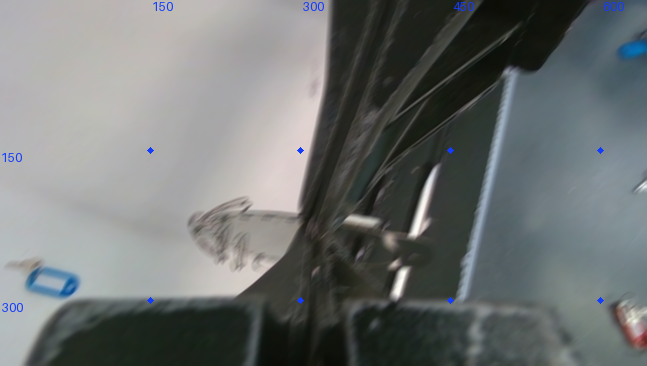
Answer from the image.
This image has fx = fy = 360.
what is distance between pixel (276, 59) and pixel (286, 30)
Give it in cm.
roughly 5.5 cm
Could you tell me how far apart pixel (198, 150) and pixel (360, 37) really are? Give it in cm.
roughly 38.7 cm
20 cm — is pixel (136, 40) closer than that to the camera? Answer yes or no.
no
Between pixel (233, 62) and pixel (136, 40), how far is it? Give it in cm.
roughly 13.3 cm
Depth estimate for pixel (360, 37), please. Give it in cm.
roughly 8.3 cm
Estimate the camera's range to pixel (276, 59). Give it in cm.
roughly 49.7 cm
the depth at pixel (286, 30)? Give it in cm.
roughly 51.8 cm
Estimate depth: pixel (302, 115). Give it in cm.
roughly 46.7 cm
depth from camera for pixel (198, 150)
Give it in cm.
roughly 43.6 cm
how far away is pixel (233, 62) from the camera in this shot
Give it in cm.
roughly 48.8 cm
